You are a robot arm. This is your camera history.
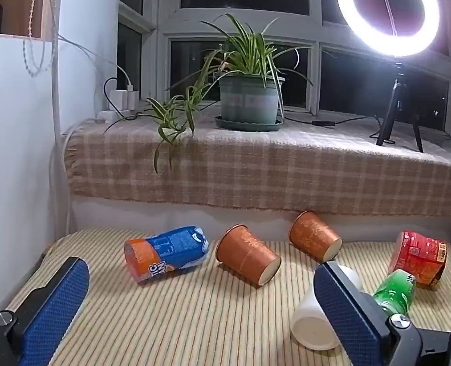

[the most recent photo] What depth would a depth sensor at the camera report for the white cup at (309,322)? 26.4 cm
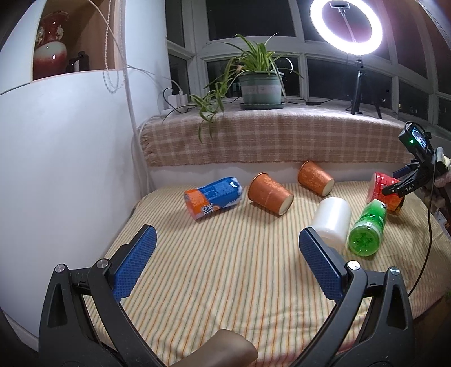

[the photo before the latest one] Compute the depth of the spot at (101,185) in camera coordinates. 49.9 cm
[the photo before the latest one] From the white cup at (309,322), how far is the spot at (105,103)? 67.6 cm
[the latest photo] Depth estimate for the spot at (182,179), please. 52.0 cm
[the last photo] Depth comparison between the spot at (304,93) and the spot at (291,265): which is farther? the spot at (304,93)
